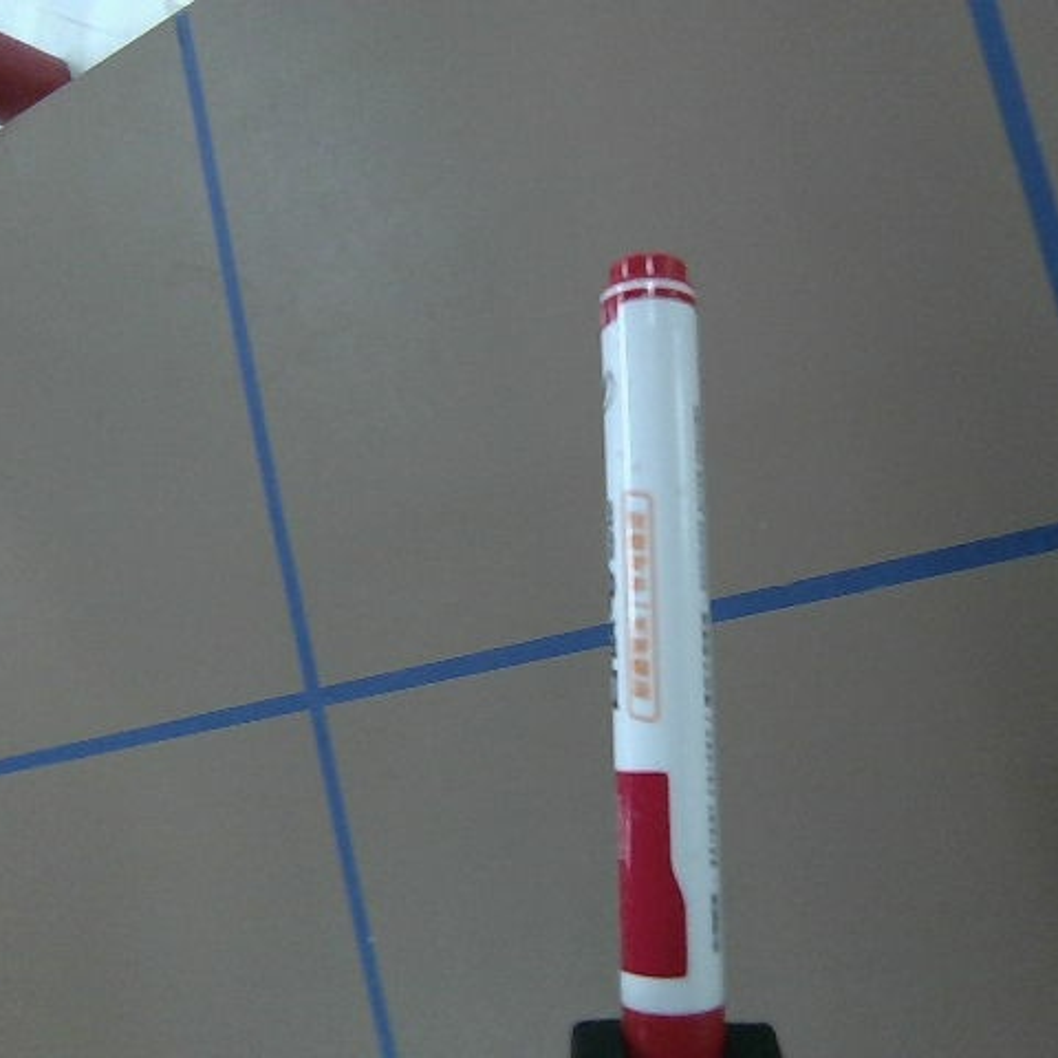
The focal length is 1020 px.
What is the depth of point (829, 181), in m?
0.400
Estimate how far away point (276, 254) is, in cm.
51.7
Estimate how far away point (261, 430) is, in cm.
52.0
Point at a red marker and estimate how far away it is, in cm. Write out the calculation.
Pixel: (666, 750)
Edges: (616, 657), (708, 654)
Span in the image = √((708 − 616)² + (657 − 654)²) = 92 px
Real span ≈ 1.3 cm
Distance = focal length × real span ÷ span in the image = 1020 × 1.3 ÷ 92 = 14.4 cm
